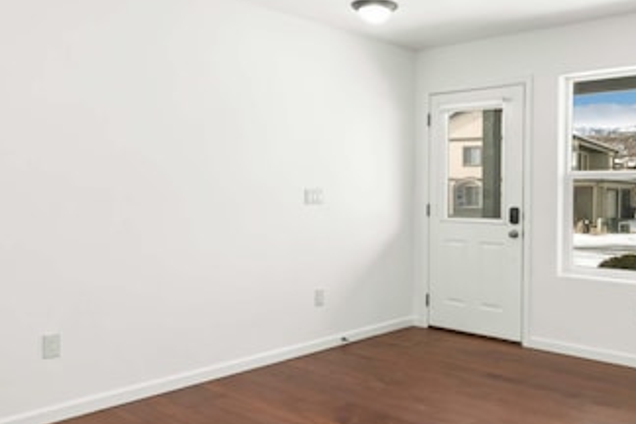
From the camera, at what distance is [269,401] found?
369 cm

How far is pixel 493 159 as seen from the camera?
4.97 metres

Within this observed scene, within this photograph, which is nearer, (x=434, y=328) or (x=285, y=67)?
(x=285, y=67)

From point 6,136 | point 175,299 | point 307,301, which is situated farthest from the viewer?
point 307,301

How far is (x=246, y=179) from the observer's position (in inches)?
171

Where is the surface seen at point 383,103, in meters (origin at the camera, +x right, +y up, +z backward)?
(0.59, 0.95, -5.27)

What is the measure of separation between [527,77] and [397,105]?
1.21 m

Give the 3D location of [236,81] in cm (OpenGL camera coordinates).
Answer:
(-53, 89, -427)

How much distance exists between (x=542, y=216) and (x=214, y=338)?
2.61 metres

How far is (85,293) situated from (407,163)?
2.95 meters

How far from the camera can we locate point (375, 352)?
470 centimetres

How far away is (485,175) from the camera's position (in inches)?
198

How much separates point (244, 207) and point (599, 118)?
2750 mm

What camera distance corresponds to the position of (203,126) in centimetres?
411

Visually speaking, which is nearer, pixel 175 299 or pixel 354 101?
pixel 175 299

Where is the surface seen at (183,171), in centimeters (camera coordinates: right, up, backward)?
(-83, 26, -402)

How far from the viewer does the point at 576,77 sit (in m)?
4.42

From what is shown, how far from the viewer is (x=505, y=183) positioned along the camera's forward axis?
487 centimetres

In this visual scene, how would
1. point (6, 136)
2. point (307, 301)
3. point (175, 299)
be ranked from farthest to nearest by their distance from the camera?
1. point (307, 301)
2. point (175, 299)
3. point (6, 136)

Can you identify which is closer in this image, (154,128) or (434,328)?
(154,128)

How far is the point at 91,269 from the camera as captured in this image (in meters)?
3.65

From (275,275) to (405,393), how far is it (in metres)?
1.33

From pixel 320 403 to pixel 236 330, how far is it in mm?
945
